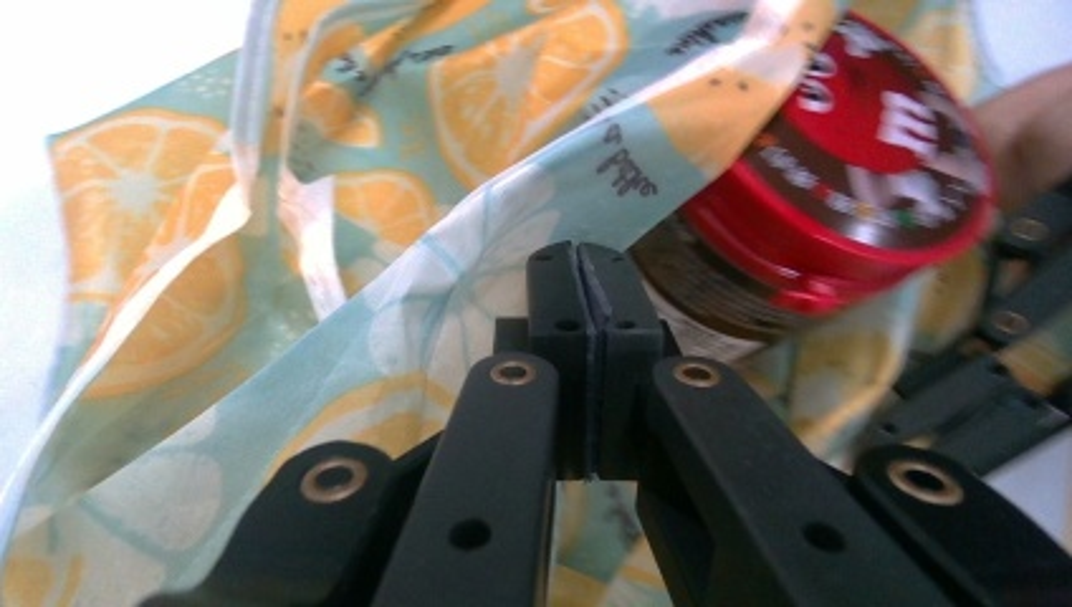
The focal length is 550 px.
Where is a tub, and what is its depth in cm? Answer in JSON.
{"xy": [838, 190], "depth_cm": 9.2}
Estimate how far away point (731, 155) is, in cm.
9.4
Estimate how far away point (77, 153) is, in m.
0.137
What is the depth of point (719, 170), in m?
0.095
